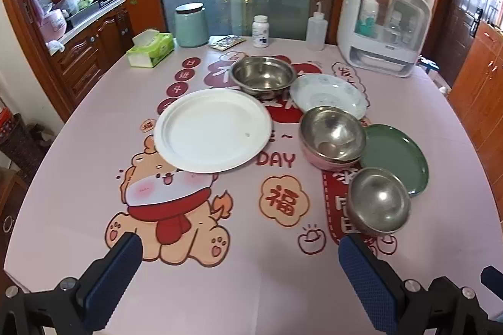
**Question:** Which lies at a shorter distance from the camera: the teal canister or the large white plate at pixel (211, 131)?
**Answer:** large white plate

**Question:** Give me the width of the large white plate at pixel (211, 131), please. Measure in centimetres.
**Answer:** 22.9

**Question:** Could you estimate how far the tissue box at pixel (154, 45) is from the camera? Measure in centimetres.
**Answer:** 60.9

